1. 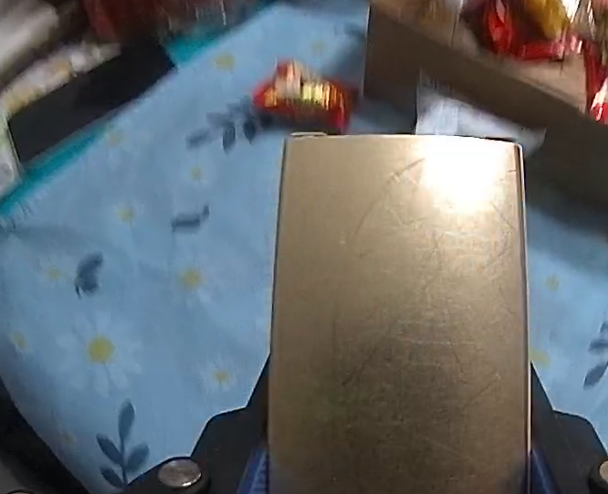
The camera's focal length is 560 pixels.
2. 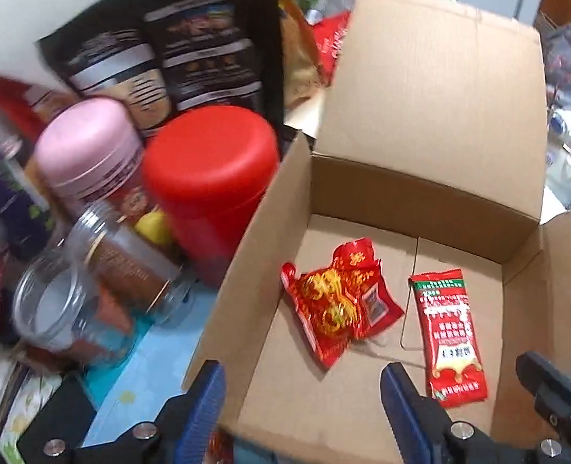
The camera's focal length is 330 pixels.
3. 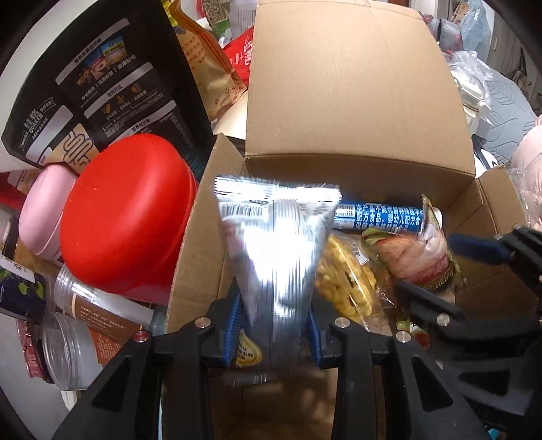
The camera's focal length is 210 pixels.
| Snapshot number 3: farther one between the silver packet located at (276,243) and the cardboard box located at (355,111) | the cardboard box |
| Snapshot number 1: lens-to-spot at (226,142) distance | 37.8 centimetres |
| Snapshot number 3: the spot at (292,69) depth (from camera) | 14.6 centimetres |
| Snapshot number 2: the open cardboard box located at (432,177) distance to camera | 26.7 centimetres |
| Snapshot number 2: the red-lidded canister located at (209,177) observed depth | 20.2 centimetres |
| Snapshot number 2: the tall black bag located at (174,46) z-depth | 25.4 centimetres |
